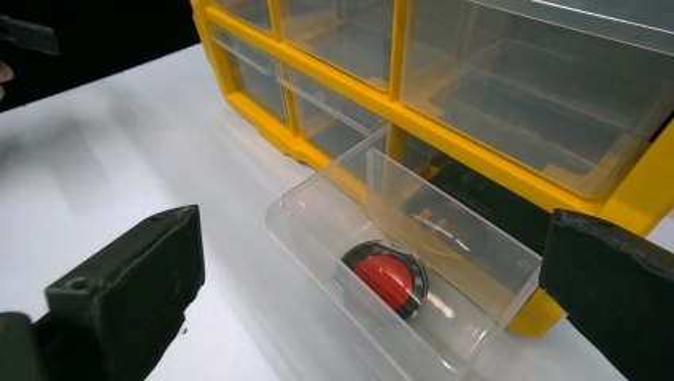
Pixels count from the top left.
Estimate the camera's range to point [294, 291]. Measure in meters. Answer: 0.259 m.
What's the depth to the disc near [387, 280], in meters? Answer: 0.224 m.
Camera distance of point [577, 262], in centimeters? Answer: 7.3 cm.
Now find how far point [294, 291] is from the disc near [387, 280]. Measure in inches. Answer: 2.9 in.
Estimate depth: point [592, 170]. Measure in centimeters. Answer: 14.3 cm.
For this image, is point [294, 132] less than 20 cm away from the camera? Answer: Nope.
